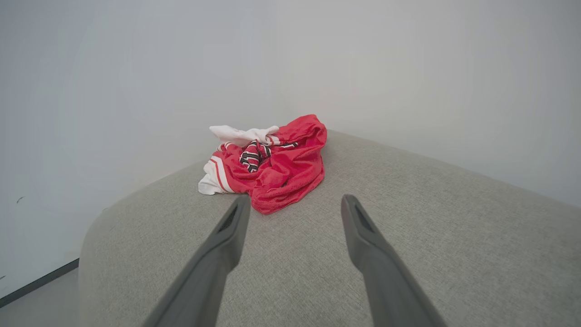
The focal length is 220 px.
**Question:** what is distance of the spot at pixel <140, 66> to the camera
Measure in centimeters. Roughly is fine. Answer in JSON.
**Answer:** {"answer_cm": 70}

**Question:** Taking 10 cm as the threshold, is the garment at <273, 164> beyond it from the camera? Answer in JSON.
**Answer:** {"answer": true}

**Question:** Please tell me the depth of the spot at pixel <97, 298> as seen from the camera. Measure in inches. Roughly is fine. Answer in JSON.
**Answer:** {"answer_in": 10}

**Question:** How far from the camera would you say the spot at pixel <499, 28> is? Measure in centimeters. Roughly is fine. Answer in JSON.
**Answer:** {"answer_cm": 30}

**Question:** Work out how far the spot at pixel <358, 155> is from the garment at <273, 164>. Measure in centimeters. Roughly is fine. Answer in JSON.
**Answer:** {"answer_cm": 15}

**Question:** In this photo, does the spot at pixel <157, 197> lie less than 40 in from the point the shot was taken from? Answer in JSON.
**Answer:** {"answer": true}

